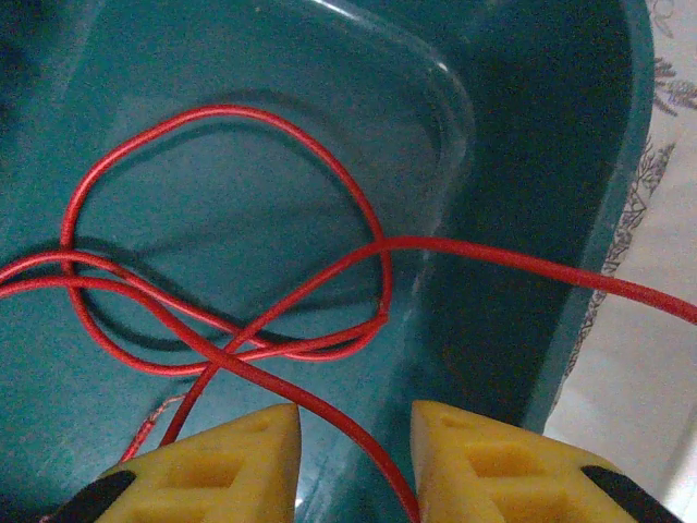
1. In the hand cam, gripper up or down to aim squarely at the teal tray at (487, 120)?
Up.
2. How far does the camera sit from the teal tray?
0.139 meters.
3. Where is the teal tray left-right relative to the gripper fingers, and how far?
Right: 0.044 meters.
